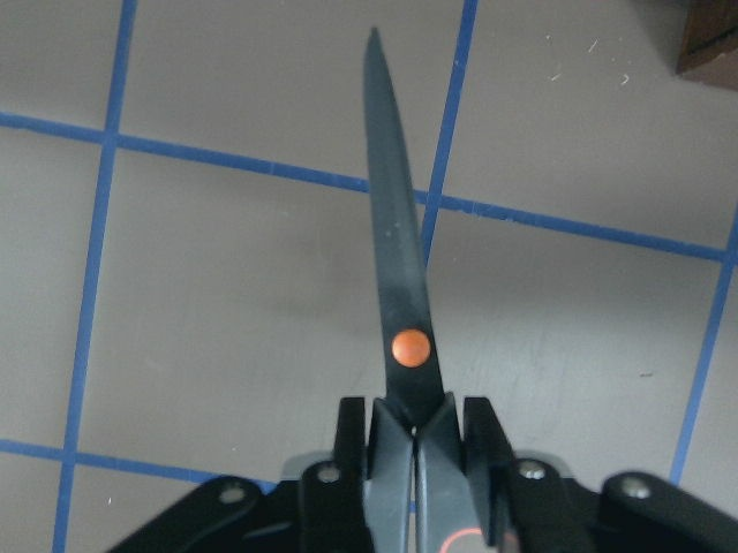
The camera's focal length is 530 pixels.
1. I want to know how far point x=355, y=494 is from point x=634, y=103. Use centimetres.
40.0 centimetres.
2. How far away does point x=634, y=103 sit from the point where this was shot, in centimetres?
40.4 centimetres.
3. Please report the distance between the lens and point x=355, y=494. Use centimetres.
10.6 centimetres.
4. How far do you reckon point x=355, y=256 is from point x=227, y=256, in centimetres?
9.5 centimetres.
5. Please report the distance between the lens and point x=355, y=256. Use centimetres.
40.1 centimetres.
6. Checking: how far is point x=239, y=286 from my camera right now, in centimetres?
39.8 centimetres.
